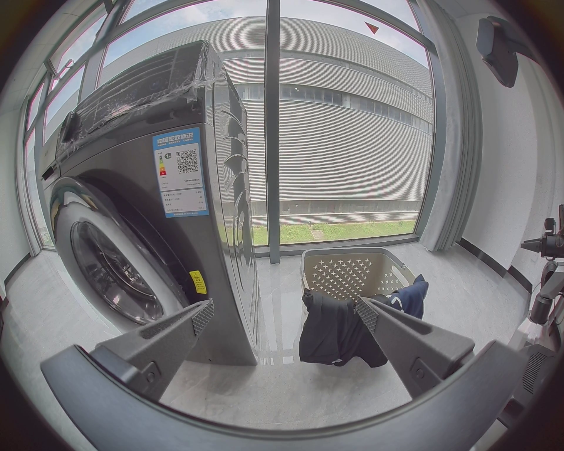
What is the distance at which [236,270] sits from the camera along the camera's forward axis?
0.288 m

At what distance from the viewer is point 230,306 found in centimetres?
27.0

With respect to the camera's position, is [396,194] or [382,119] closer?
[382,119]

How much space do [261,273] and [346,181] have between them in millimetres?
856

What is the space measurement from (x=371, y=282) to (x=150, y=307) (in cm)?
82.7

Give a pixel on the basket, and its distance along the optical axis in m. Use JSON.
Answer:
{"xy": [346, 272], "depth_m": 0.600}

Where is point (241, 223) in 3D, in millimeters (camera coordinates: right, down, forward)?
(-97, -5, 360)

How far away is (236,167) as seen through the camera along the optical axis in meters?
0.306

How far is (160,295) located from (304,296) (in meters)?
0.310

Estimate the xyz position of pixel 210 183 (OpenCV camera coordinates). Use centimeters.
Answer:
(-8.9, -5.2, 17.6)

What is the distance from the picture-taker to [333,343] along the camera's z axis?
13.09 inches

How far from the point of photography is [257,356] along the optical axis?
447mm

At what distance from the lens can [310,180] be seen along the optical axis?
0.984 m

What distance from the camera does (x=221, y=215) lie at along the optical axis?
21.5 centimetres

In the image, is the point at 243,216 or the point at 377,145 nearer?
the point at 243,216

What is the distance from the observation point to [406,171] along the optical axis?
1026mm

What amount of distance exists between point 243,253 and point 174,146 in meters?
0.274

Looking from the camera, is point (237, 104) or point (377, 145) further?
point (377, 145)
